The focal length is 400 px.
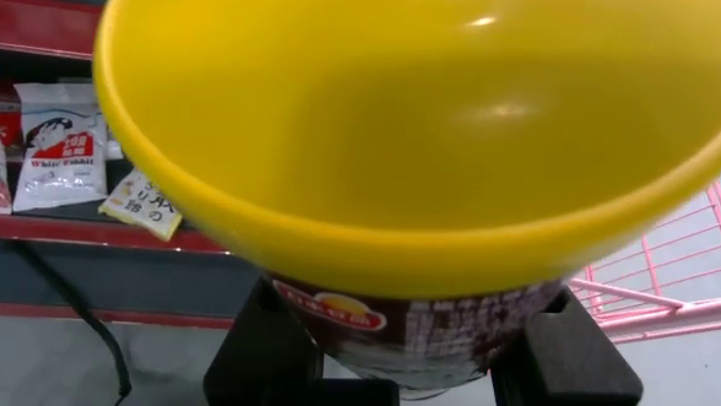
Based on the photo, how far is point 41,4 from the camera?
304mm

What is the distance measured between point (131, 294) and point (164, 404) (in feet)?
0.895

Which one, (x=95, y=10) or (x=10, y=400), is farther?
(x=10, y=400)

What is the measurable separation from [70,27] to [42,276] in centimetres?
91.7

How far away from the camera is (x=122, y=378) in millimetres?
971

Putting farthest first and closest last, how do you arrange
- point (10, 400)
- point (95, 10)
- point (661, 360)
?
1. point (661, 360)
2. point (10, 400)
3. point (95, 10)

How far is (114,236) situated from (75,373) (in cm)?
54.8

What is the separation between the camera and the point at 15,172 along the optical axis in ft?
2.168

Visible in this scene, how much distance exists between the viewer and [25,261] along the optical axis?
0.991 m

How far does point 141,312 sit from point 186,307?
0.104 metres

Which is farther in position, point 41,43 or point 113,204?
point 113,204

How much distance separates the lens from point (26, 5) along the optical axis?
304mm

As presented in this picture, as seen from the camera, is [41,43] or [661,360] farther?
[661,360]

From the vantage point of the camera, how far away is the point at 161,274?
101.5cm

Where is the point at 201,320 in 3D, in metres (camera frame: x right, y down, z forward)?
(-0.390, 0.290, 0.993)

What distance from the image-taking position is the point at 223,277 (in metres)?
1.029

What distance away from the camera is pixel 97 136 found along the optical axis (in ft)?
2.222

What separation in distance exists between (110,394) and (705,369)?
1644mm

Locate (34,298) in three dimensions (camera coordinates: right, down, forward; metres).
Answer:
(-0.769, 0.226, 0.961)

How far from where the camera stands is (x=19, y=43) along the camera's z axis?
1.056ft

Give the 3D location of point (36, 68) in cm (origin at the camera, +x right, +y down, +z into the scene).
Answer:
(-59.4, -24.8, 75.0)

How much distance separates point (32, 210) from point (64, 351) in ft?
1.702

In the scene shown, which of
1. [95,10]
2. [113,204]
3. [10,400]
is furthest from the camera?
[10,400]
